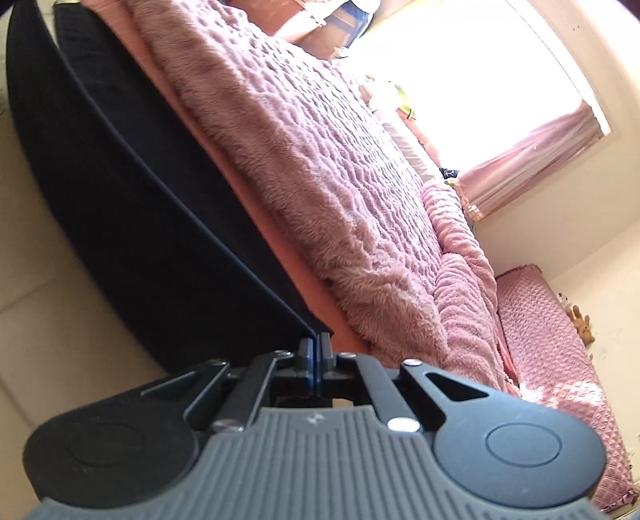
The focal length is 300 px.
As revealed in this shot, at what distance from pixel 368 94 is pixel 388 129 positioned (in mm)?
283

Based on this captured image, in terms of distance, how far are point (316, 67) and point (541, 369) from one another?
187.6 cm

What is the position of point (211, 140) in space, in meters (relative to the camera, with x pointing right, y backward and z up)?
(-0.169, -0.421, 0.202)

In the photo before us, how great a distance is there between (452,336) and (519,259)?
190.7 cm

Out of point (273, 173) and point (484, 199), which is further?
point (484, 199)

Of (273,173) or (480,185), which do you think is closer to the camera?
(273,173)

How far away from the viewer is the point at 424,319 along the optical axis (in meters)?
0.458

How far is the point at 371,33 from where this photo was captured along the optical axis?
1.686 metres

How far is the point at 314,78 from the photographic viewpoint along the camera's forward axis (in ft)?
3.677

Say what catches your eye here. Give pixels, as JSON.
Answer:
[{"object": "pants", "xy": [132, 208]}, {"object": "bright window", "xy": [480, 80]}]

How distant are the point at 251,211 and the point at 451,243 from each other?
1041 mm

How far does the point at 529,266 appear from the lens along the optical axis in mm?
1844

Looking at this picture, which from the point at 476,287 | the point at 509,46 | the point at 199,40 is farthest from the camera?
the point at 509,46

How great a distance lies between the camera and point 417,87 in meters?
1.938

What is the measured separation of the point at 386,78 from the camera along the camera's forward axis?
1.944m

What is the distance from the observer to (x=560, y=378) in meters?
0.926

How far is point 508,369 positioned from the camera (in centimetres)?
102.0

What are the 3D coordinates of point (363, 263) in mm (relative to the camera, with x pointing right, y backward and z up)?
(69, -457, 7)
